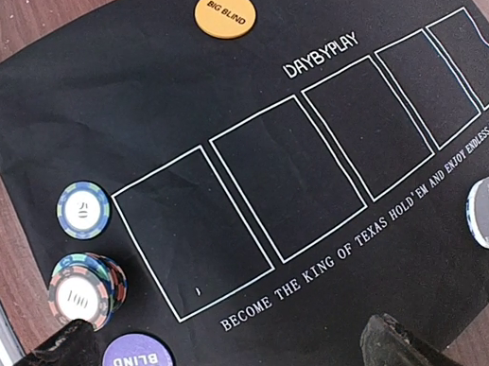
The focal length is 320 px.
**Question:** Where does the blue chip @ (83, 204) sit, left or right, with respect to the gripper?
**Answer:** Horizontally, the blue chip @ (83, 204) is offset from the gripper to the left.

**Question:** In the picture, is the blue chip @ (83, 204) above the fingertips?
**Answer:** Yes.

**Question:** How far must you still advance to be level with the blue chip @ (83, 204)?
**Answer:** The along-axis distance from the fingertips to the blue chip @ (83, 204) works out to 4.5 in.

